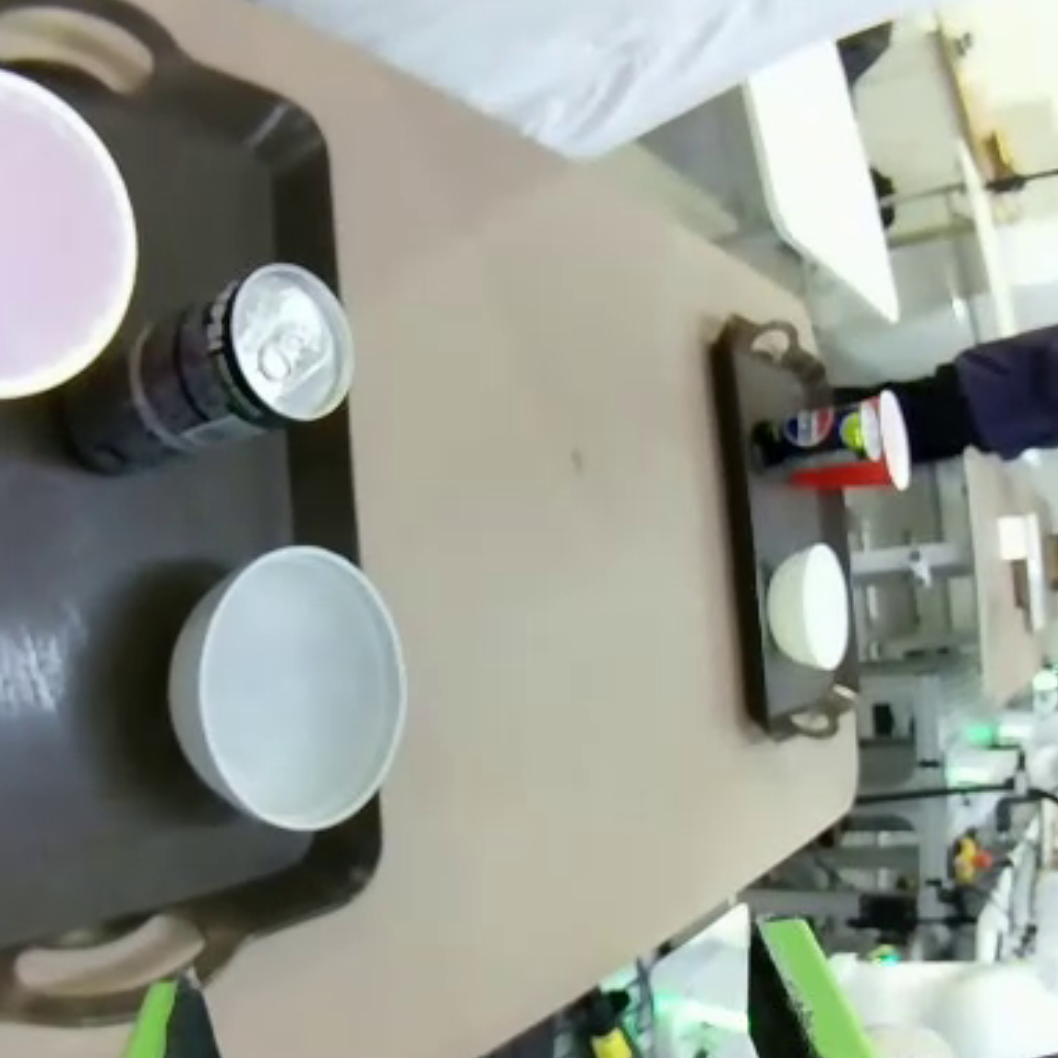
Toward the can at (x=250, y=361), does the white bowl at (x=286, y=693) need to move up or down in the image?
Up.
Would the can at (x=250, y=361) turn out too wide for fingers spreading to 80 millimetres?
No.
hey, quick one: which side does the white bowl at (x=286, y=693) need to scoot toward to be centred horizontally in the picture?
Right.
